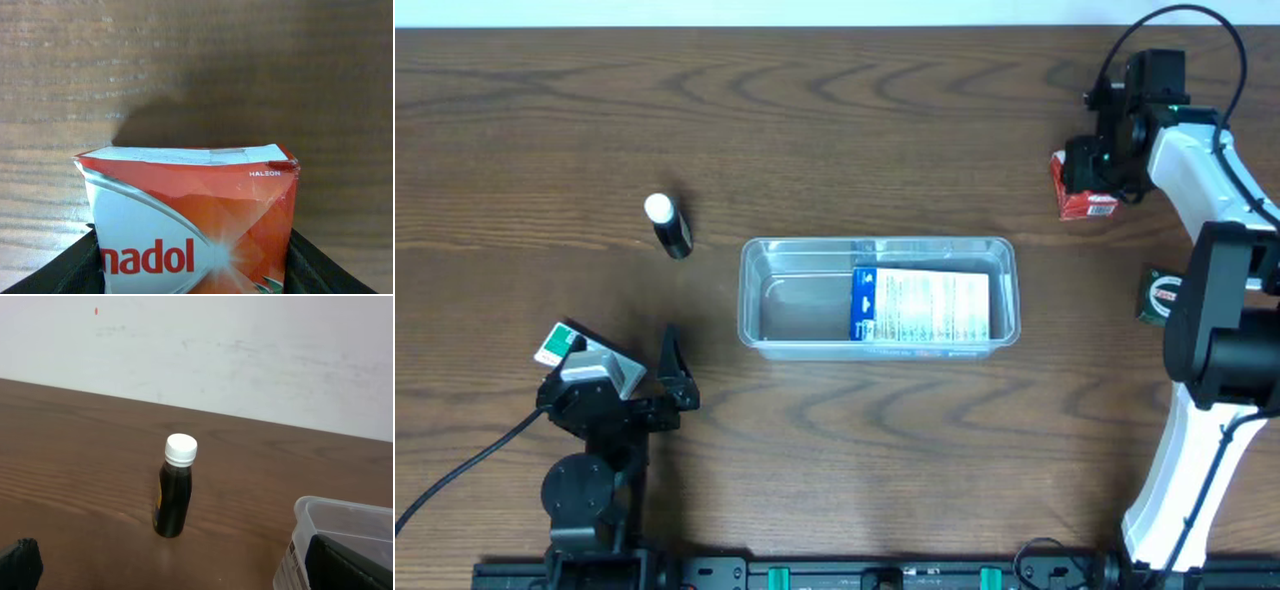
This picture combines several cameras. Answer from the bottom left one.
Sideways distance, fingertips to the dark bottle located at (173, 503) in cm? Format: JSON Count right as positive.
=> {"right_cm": 0.7}
